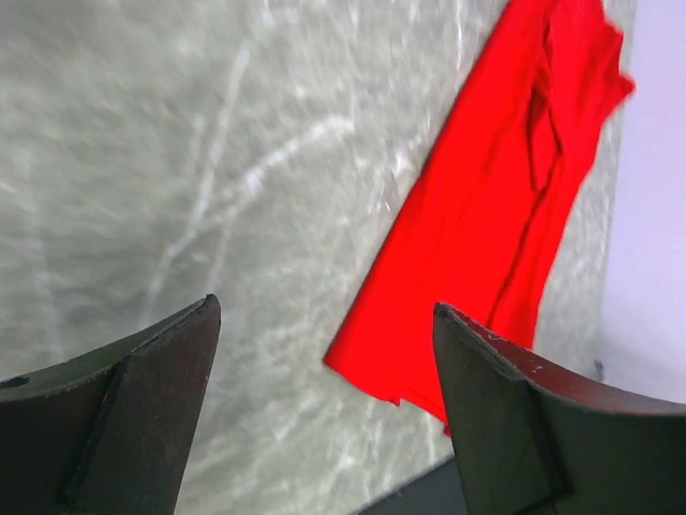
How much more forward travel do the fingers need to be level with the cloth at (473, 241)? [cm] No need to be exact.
20 centimetres
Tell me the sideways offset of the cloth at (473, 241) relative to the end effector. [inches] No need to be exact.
right by 5 inches
